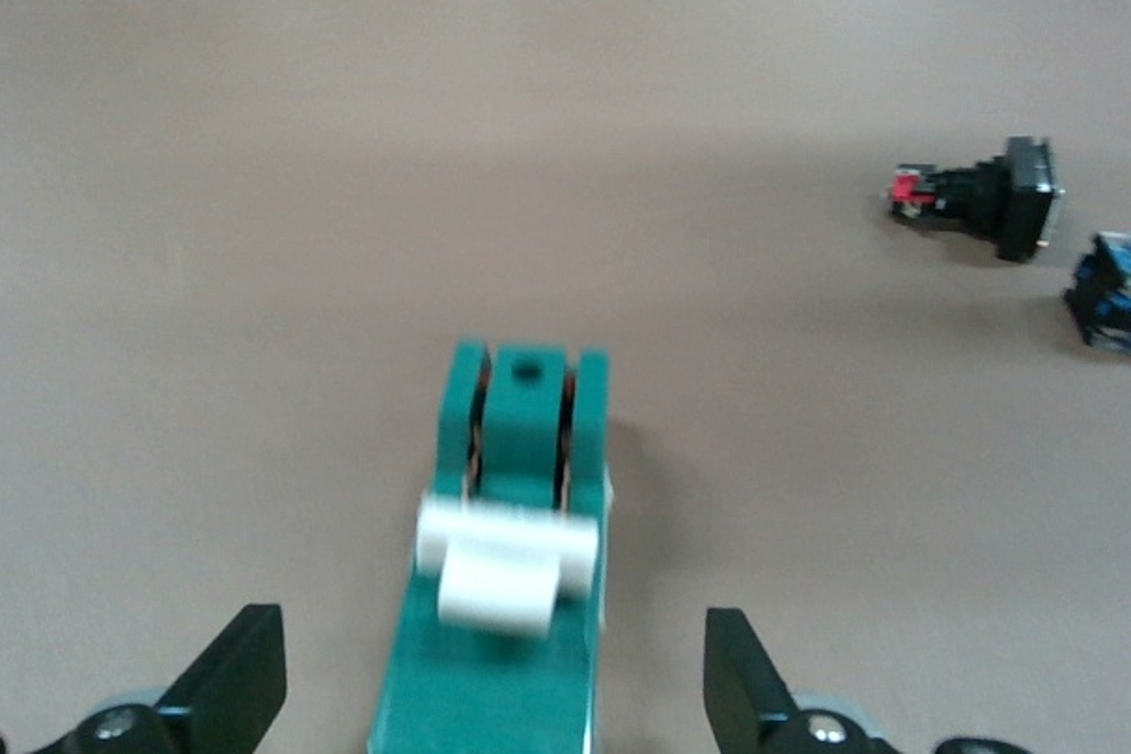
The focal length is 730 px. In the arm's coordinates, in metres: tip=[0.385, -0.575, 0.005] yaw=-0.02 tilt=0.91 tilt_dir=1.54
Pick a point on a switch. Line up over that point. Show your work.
Switch: pixel (499, 693)
Spot straight below the gripper: (494, 649)
Gap right in the image ≈ 0.001 m
Gap up in the image ≈ -0.016 m
Image right, in the arm's axes = (cos(yaw), sin(yaw)) = (cos(-0.02), sin(-0.02)) = (1.000, -0.020)
Image up, in the arm's axes = (-sin(yaw), cos(yaw)) = (0.020, 1.000)
Move = gap right · image right + gap up · image up = 0.001 · (1.000, -0.020) + (-0.016) · (0.020, 1.000) = (0.001, -0.016) m
Target = tip + move = (0.385, -0.575) + (0.001, -0.016) = (0.386, -0.591) m
Distance to move = √(0.001² + (-0.016)²) = 0.016 m
Already lined up (within 0.02 m)? 0.016 < 0.02, so yes
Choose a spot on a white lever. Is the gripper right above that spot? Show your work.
White lever: pixel (506, 560)
Spot straight below the gripper: (494, 649)
Gap right in the image ≈ 0.003 m
Gap up in the image ≈ 0.005 m
Image right, in the arm's axes = (cos(yaw), sin(yaw)) = (cos(-0.02), sin(-0.02)) = (1.000, -0.020)
Image up, in the arm's axes = (-sin(yaw), cos(yaw)) = (0.020, 1.000)
Move = gap right · image right + gap up · image up = 0.003 · (1.000, -0.020) + 0.005 · (0.020, 1.000) = (0.003, 0.005) m
Target = tip + move = (0.385, -0.575) + (0.003, 0.005) = (0.388, -0.570) m
Distance to move = √(0.003² + 0.005²) = 0.006 m
Lined up (within 0.02 m)? 0.006 < 0.02, so yes
